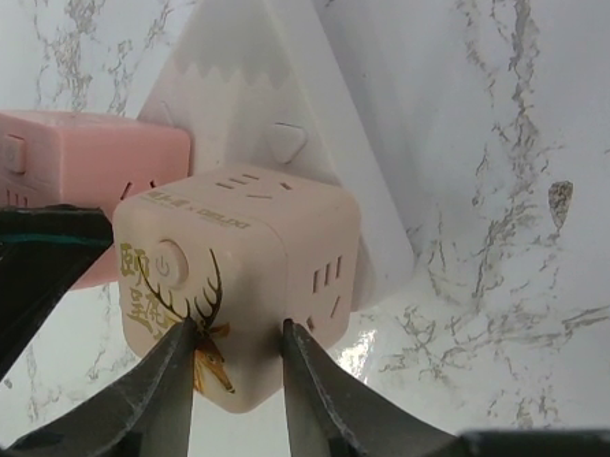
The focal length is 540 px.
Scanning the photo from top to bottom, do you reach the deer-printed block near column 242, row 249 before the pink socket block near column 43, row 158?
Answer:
no
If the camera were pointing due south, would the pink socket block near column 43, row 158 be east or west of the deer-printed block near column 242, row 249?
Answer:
east
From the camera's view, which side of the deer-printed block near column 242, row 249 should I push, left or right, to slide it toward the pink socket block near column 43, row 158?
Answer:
right
